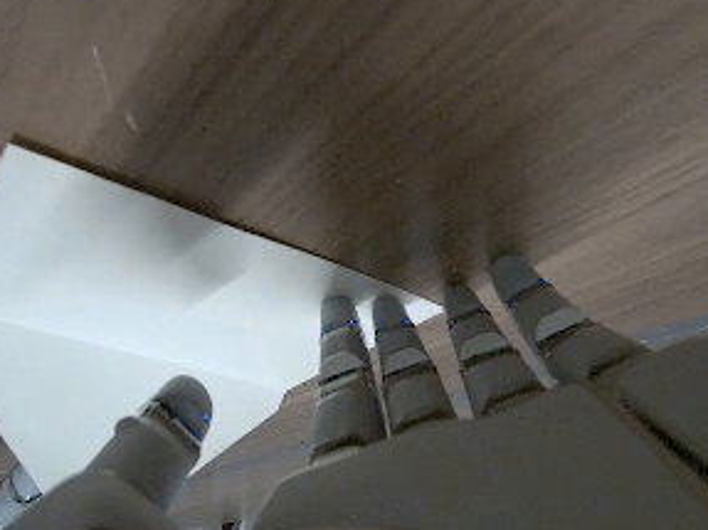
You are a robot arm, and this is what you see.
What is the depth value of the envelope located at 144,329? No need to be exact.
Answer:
21 cm
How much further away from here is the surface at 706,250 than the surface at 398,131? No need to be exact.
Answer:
6 cm
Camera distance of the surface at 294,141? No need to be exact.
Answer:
14 cm
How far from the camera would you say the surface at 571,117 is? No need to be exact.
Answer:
13 cm
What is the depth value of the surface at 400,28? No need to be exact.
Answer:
11 cm
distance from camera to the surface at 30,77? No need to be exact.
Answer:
11 cm
